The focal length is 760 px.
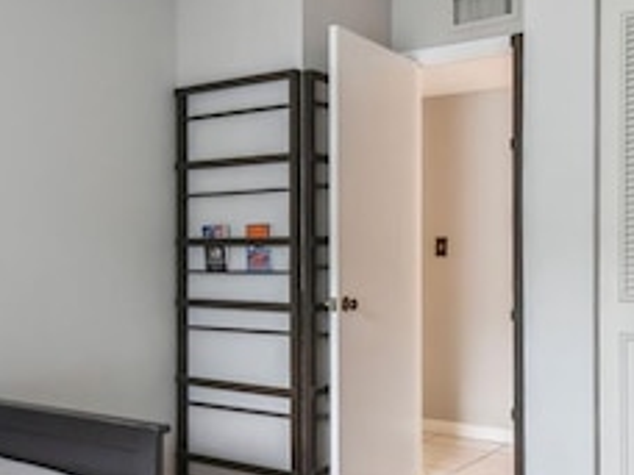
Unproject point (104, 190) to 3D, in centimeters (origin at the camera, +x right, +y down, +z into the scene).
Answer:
(-95, -22, 348)

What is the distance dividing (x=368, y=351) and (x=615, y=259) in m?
1.20

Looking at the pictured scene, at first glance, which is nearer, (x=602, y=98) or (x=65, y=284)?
(x=602, y=98)

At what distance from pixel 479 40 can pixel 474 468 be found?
2.29 m

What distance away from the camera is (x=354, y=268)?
10.7 ft

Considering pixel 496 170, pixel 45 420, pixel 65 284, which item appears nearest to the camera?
pixel 45 420

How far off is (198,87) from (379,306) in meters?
1.36

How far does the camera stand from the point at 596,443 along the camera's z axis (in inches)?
102

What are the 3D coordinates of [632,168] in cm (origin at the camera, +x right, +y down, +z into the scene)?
(109, -24, 253)

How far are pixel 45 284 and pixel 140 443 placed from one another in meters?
1.23

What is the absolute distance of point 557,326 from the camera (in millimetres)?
2659

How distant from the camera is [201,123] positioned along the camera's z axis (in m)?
3.76

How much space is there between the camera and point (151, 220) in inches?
146

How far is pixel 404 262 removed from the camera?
364 centimetres

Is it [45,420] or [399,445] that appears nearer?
[45,420]

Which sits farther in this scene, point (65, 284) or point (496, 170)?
point (496, 170)

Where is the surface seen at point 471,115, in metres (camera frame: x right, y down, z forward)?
(1.02, -0.80, 4.87)

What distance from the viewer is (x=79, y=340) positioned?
11.1 ft

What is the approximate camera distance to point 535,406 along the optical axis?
272 cm

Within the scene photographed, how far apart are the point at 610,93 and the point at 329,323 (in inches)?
60.3

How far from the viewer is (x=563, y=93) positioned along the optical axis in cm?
264

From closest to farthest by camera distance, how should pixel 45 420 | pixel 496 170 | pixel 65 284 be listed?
pixel 45 420 < pixel 65 284 < pixel 496 170

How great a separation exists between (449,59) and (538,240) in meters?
1.41
